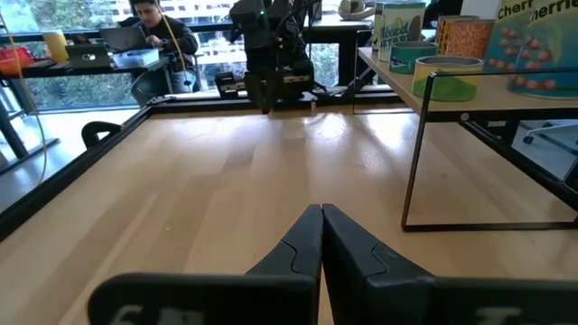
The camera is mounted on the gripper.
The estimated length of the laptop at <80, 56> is 10.4 inches.
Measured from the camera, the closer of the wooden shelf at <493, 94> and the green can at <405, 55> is the wooden shelf.
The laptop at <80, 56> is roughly 6.5 inches across.
